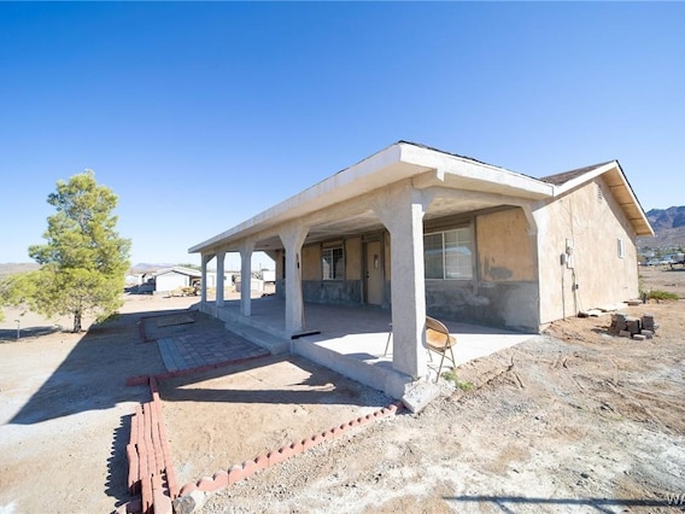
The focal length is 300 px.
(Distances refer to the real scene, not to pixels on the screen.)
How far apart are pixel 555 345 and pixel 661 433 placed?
296 centimetres

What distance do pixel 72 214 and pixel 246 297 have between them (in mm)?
7954

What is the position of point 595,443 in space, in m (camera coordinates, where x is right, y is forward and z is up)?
(2.43, 2.82, -1.79)

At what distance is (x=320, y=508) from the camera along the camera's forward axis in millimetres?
2302

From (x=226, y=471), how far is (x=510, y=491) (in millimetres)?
2450

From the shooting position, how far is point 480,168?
4.43 m

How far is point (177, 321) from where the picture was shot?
1246 cm

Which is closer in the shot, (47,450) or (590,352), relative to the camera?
(47,450)

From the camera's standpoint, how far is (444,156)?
3.86 metres

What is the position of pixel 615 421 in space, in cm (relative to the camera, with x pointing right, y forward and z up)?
(295, 316, -177)

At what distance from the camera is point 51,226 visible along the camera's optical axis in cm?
1113

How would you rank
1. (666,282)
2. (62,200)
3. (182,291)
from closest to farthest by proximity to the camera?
(62,200) < (666,282) < (182,291)

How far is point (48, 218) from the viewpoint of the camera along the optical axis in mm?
11139

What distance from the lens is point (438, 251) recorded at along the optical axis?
8.50 m

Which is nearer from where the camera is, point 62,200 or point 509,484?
point 509,484

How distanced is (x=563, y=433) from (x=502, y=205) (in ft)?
16.5

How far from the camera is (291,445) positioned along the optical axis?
3.16m

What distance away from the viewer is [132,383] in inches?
214

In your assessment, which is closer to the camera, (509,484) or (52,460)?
(509,484)

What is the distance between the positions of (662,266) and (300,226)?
53279 mm

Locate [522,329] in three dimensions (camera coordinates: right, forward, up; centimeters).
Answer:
(402, 657, -162)

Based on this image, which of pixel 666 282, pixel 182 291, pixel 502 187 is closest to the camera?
pixel 502 187

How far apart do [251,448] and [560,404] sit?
12.1 feet
